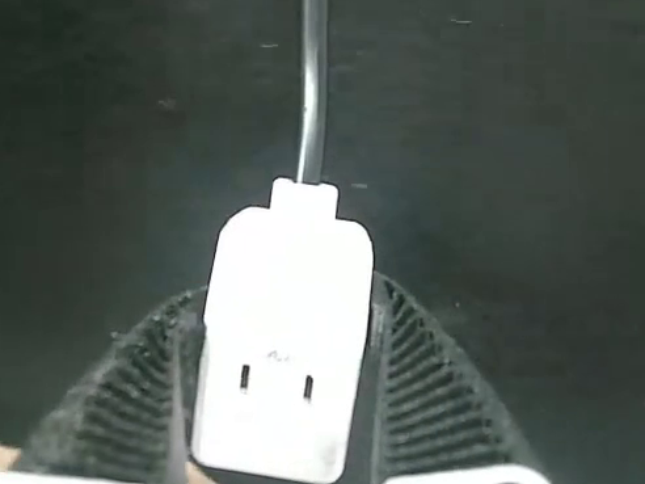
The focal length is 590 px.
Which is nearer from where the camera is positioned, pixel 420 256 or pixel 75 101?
pixel 75 101

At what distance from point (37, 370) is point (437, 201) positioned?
0.147 meters

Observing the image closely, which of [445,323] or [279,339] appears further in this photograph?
[445,323]

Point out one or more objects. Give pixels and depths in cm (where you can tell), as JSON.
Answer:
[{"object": "white outlet socket", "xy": [282, 367], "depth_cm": 11.7}, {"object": "cord", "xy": [312, 49]}]

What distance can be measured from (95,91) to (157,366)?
113mm

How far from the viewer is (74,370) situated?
0.665ft

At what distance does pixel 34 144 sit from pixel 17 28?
0.035m

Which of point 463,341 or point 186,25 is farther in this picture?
point 463,341

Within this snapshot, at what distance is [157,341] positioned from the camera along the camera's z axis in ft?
0.361

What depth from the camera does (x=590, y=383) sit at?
0.224 metres

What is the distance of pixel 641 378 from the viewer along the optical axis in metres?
0.226

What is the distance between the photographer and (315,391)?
0.117m

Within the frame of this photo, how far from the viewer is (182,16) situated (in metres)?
0.180

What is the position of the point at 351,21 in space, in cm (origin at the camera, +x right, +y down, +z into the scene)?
(0.9, -6.9, 18.5)

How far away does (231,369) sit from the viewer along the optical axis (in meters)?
0.117

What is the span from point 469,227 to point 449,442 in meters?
0.124

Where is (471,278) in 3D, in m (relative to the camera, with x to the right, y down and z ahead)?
(0.052, 0.013, 0.209)

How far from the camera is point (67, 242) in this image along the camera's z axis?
0.192m
